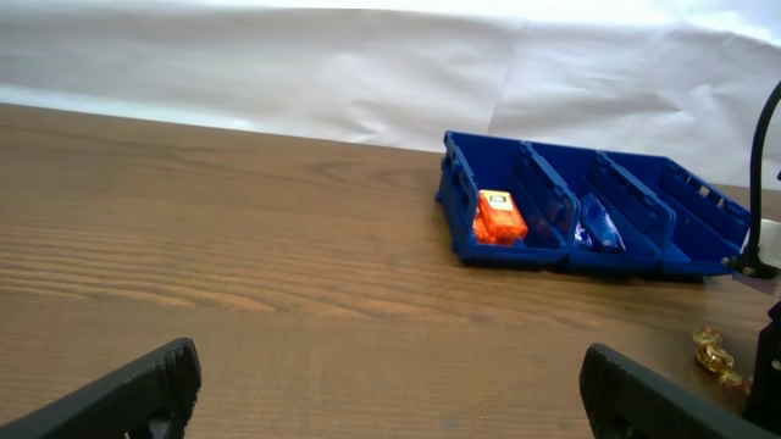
Measured left/right from the fingertips, the orange candy at [503, 220] sits 11.6 centimetres to the right.
Relative to the camera, the orange candy at [503, 220] sits at a depth of 41.1 centimetres.
